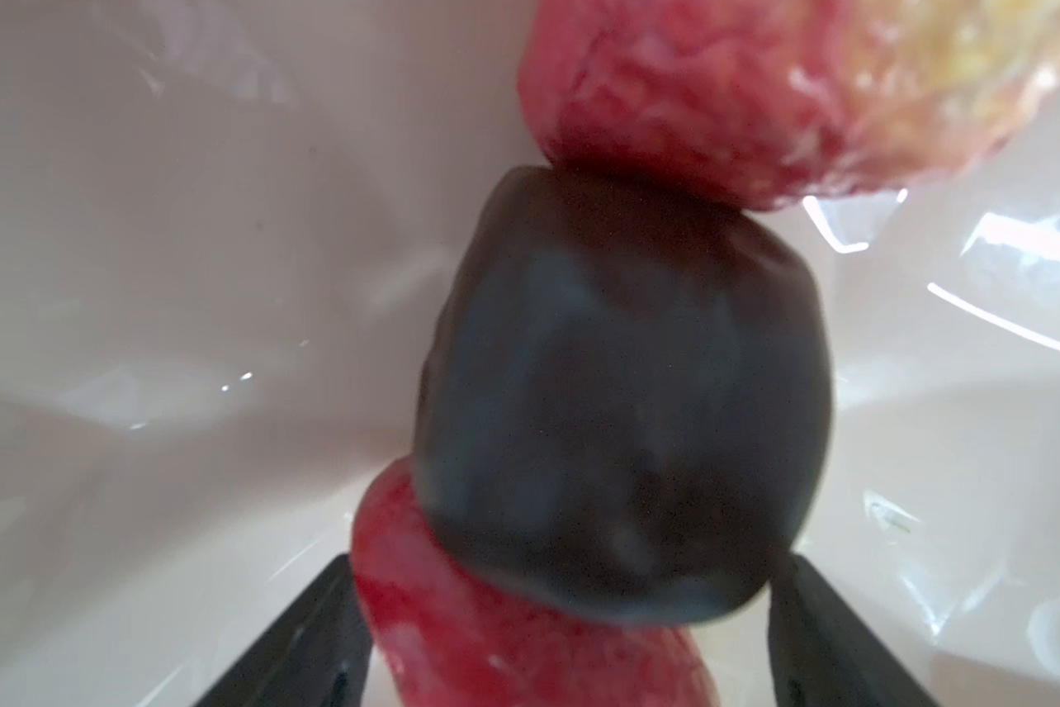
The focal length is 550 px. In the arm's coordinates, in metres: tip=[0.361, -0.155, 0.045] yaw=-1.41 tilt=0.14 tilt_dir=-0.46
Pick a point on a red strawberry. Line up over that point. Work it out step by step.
Red strawberry: at (535, 680)
Going straight down, the gripper lands at: (559, 595)
Error right in the picture ≈ -0.005 m
Error up in the picture ≈ 0.007 m (measured in the arm's xy plane; from this camera angle, the point appears below the landing spot)
Picture right, in the arm's axes = (cos(yaw), sin(yaw)) = (cos(-1.41), sin(-1.41)) = (0.160, -0.987)
Picture up, in the arm's axes = (-sin(yaw), cos(yaw)) = (0.987, 0.160)
Move = error right × picture right + error up × picture up = -0.005 × (0.160, -0.987) + 0.007 × (0.987, 0.160) = (0.006, 0.006) m
Goal = tip + move = (0.361, -0.155) + (0.006, 0.006) = (0.367, -0.149) m
Length of the move = √(0.006² + 0.006²) = 0.008 m
Lined up before moving (within 0.02 m)? 0.008 < 0.02, so yes
